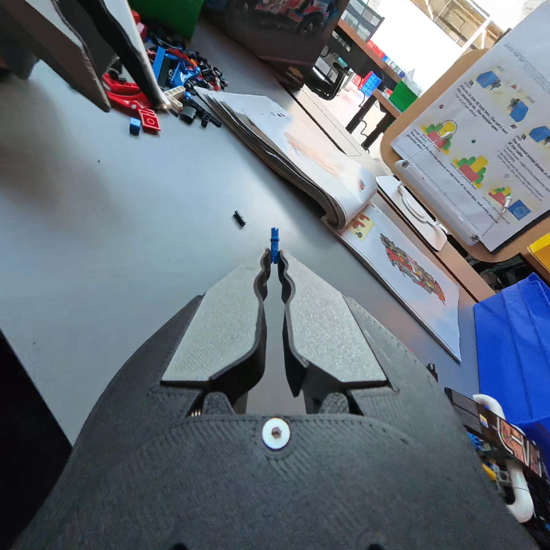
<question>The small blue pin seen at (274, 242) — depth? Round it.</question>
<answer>About 15 centimeters.</answer>
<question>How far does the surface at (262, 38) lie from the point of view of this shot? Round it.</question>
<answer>About 54 centimeters.</answer>
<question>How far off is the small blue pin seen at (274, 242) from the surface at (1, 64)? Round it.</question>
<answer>About 23 centimeters.</answer>
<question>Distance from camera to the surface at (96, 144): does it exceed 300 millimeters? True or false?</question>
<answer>False.</answer>
